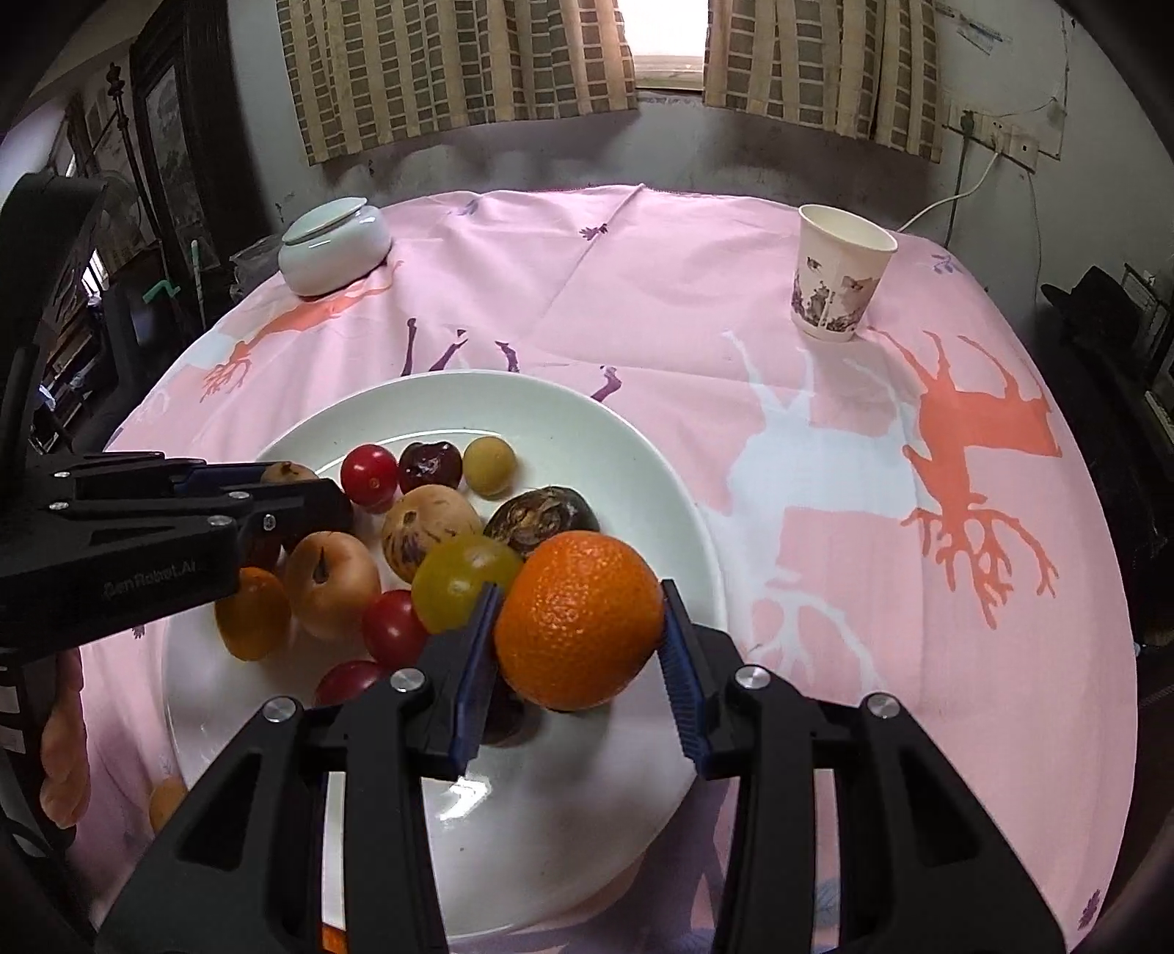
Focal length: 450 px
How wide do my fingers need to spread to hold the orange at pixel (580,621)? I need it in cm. 3.6
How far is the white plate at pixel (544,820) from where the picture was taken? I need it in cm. 11.9
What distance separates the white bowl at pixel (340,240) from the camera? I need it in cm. 38.0
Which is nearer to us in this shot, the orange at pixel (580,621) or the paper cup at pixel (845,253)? orange
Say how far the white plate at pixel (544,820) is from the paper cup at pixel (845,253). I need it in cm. 32.3
